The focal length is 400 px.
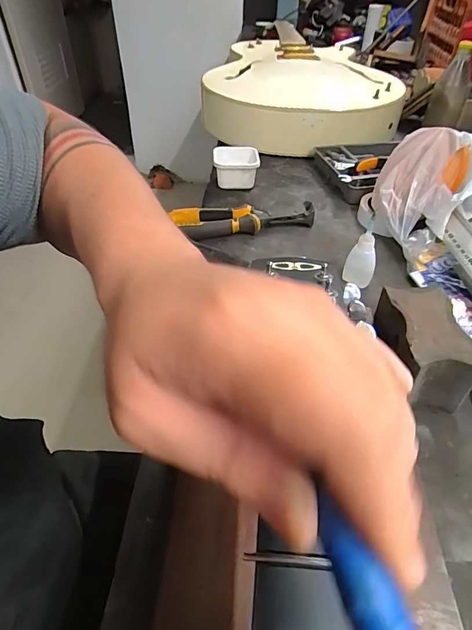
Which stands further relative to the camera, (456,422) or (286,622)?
(456,422)

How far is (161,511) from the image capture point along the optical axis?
0.288 m

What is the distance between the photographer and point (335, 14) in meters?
1.432

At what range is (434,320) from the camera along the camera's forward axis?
1.134 ft

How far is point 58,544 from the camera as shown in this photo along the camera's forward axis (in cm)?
28.1

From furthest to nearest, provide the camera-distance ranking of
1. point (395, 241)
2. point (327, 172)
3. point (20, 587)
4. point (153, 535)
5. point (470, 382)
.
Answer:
point (327, 172) → point (395, 241) → point (470, 382) → point (153, 535) → point (20, 587)

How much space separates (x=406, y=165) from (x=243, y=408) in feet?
1.671

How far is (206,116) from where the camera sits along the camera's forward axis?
2.671 ft

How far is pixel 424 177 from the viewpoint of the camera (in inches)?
19.18

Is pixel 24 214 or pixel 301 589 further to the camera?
pixel 24 214

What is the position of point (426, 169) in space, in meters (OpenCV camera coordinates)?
(0.234, -0.178, 0.486)

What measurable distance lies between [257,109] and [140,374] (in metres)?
0.695

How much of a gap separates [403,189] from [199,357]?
0.497m

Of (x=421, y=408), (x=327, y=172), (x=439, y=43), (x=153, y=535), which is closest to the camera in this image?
(x=153, y=535)

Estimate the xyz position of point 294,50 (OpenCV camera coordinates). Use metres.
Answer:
(0.139, -0.630, 0.946)

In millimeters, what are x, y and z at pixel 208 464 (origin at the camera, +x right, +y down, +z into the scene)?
(-9, 47, 123)

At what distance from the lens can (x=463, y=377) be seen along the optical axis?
0.320 m

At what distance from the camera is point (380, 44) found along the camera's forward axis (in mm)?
1141

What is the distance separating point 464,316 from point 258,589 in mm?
373

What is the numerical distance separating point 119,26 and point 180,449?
265.4cm

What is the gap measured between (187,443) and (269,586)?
71mm

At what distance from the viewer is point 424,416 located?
1.147ft
